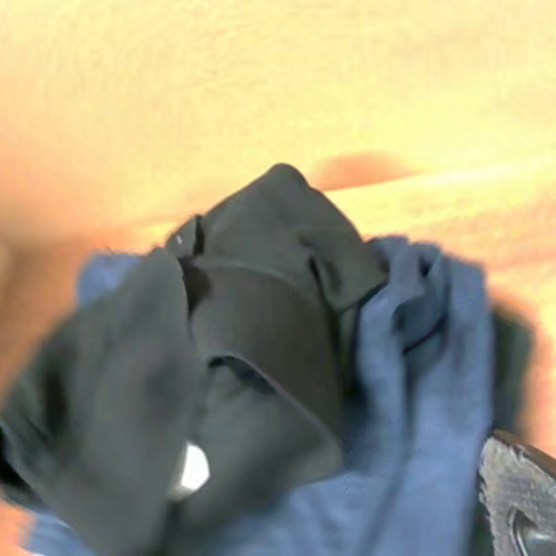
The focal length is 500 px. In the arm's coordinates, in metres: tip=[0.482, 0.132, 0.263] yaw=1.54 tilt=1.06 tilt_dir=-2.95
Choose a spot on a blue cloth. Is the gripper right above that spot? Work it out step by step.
Blue cloth: at (391, 508)
Spot straight below the gripper: (370, 536)
Gap right in the image ≈ 0.011 m
Gap up in the image ≈ 0.011 m
Image right, in the arm's axes = (cos(yaw), sin(yaw)) = (cos(1.54), sin(1.54)) = (0.031, 1.000)
Image up, in the arm's axes = (-sin(yaw), cos(yaw)) = (-1.000, 0.031)
Move = gap right × image right + gap up × image up = 0.011 × (0.031, 1.000) + 0.011 × (-1.000, 0.031) = (-0.011, 0.011) m
New position = tip + move = (0.482, 0.132) + (-0.011, 0.011) = (0.471, 0.143) m
Length of the move = √((-0.011)² + 0.011²) = 0.016 m
Lined up (within 0.02 m)? 0.016 < 0.02, so yes
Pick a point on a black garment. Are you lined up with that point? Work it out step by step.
Black garment: at (281, 261)
Spot straight below the gripper: (370, 536)
Gap right in the image ≈ -0.023 m
Gap up in the image ≈ 0.126 m
Image right, in the arm's axes = (cos(yaw), sin(yaw)) = (cos(1.54), sin(1.54)) = (0.031, 1.000)
Image up, in the arm's axes = (-sin(yaw), cos(yaw)) = (-1.000, 0.031)
Move = gap right × image right + gap up × image up = -0.023 × (0.031, 1.000) + 0.126 × (-1.000, 0.031) = (-0.127, -0.019) m
New position = tip + move = (0.482, 0.132) + (-0.127, -0.019) = (0.355, 0.113) m
Length of the move = √((-0.127)² + (-0.019)²) = 0.128 m
Lined up (within 0.02 m)? 0.128 ≥ 0.02, so no
